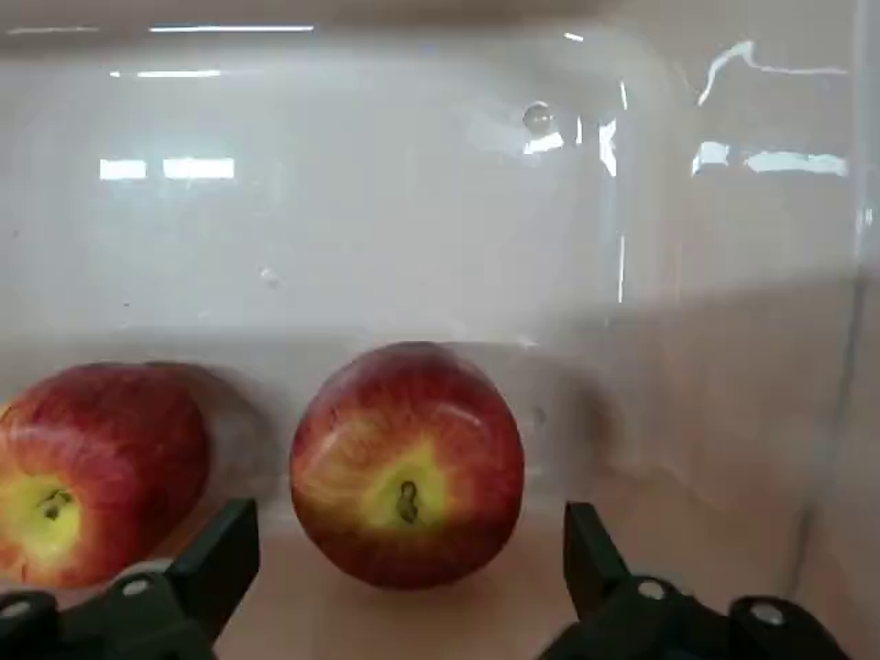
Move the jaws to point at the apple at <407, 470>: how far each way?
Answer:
left by 0.1 cm, up by 1.4 cm
